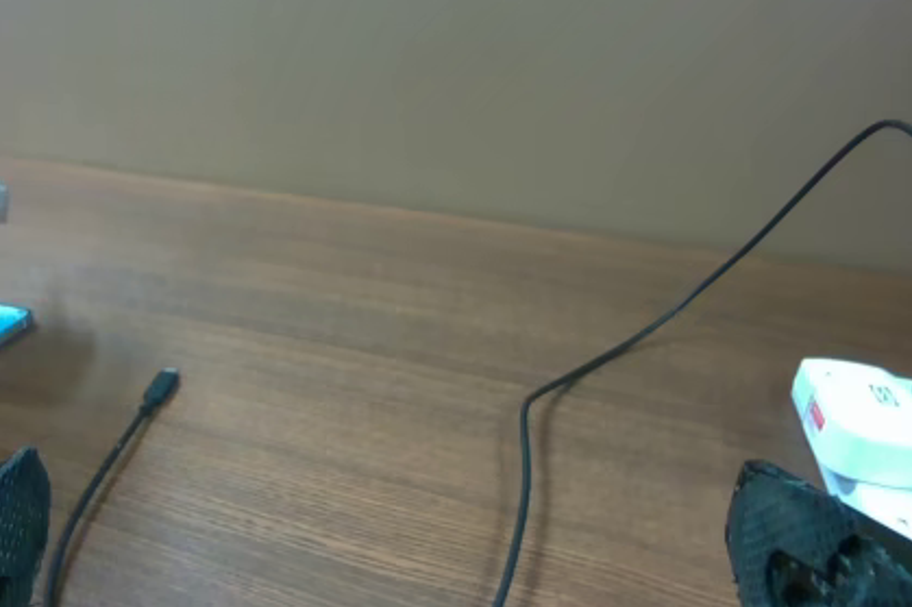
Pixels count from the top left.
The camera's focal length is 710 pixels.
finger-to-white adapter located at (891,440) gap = 30.8 cm
